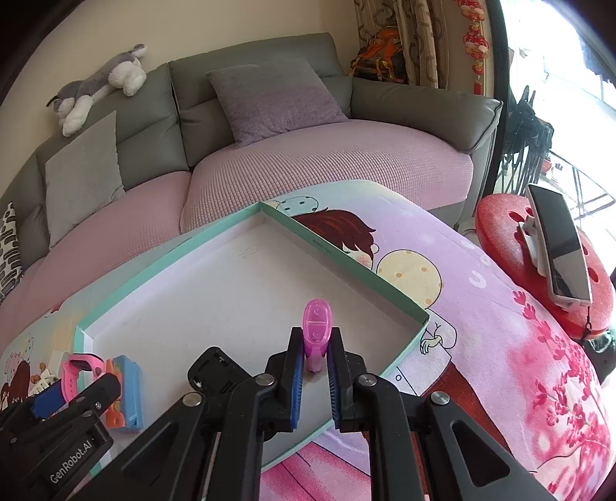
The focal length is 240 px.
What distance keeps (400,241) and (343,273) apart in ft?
0.249

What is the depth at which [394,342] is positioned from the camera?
0.529ft

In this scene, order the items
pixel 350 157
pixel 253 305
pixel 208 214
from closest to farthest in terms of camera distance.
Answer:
pixel 253 305
pixel 208 214
pixel 350 157

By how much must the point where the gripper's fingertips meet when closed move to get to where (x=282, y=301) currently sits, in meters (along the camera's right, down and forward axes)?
(-0.026, -0.011, 0.072)

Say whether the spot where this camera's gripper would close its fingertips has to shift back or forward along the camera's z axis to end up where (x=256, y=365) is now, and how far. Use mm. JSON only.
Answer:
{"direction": "forward", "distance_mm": 34}

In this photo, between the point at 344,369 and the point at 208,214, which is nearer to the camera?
the point at 344,369

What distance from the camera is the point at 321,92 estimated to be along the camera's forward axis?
0.670 metres

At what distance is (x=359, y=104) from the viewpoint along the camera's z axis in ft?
2.650

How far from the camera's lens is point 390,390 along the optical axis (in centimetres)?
6.8

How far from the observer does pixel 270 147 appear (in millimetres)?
550

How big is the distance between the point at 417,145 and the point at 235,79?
0.635 meters

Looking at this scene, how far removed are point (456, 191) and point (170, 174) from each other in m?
0.931

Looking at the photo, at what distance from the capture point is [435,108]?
565mm

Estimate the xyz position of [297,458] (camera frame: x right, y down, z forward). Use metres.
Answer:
(-0.009, 0.117, 0.115)

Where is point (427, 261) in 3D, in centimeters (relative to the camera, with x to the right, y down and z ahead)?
(11.0, -1.0, 20.6)

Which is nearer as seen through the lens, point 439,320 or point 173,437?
point 173,437

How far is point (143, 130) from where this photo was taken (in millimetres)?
620

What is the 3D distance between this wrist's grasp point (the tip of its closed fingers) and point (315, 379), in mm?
43

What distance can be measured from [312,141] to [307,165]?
16.4 cm

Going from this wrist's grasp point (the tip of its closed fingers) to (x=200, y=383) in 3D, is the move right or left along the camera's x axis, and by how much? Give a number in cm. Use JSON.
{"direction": "left", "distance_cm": 7.5}

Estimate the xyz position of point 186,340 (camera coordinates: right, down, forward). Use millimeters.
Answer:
(-112, 61, 184)

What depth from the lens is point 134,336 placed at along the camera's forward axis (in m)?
0.191

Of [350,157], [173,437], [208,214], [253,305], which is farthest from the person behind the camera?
[350,157]

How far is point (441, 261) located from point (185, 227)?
422 millimetres

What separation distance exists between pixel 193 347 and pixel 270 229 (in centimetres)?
16.0

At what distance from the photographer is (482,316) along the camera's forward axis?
15.6cm
